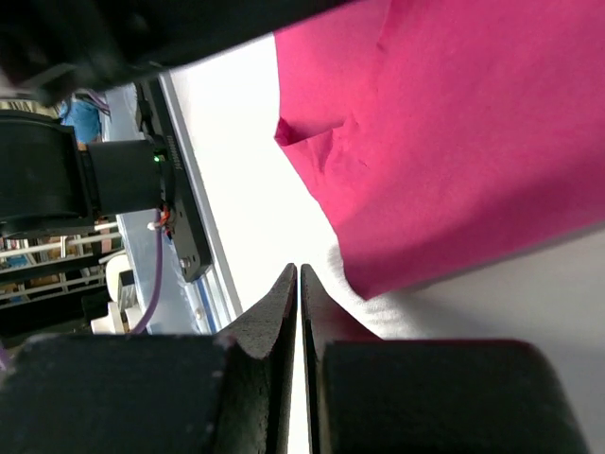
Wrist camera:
Estimate depth: point (558, 63). (Unit: centimeters) About 7.4 cm.
What's the depth to point (112, 229)? (Unit: centimeters) About 350.5 cm.
Point (304, 180) nearer to the lens than point (207, 62)? (Y/N) Y.
How far from the camera would you say point (327, 274) is? (Unit: centimeters) About 16.1 cm.
